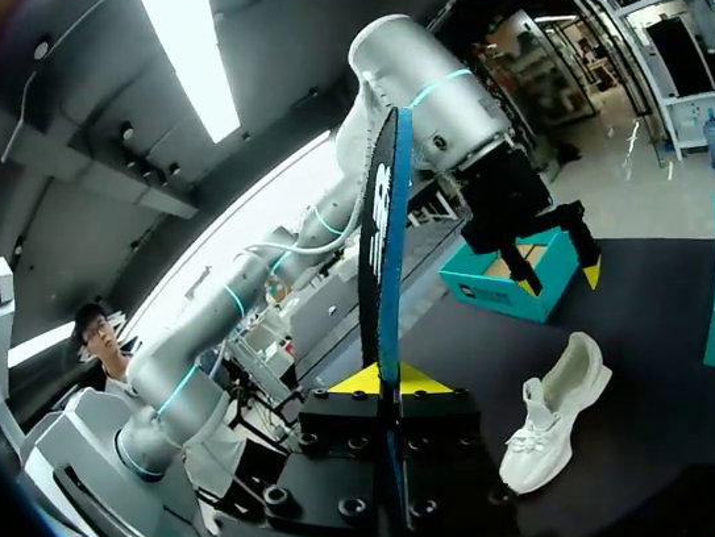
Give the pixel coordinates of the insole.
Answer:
(381, 241)

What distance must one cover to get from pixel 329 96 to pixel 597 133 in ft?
15.831

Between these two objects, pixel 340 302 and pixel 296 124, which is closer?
pixel 340 302

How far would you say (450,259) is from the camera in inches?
33.89

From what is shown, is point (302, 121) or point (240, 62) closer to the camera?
point (240, 62)

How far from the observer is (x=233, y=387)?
2060 millimetres

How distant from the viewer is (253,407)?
11.614ft

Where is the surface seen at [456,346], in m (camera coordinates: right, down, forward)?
(0.275, 0.224, 0.727)

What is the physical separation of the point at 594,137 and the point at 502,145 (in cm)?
428.6

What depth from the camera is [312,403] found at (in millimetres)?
83

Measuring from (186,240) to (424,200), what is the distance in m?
4.132

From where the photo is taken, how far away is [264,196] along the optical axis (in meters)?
4.711

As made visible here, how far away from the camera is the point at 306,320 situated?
215.3cm

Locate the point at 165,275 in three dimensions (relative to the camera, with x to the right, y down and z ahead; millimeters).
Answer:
(-3579, 154, 4228)

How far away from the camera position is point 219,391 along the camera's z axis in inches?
15.30

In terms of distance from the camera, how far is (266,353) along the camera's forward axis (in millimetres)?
2757

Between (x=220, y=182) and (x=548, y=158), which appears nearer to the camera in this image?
(x=548, y=158)

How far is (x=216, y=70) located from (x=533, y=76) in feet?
18.111
